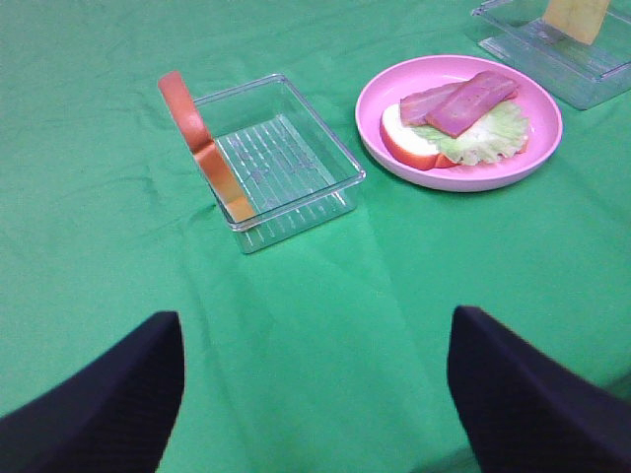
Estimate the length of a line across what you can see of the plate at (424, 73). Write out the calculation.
Actual size ~ 20.7 cm
Opposite edges: (356, 123), (561, 123)
Size in pixels = 561 - 356 = 205 px
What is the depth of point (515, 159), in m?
0.50
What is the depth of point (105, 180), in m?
0.52
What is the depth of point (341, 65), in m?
0.64
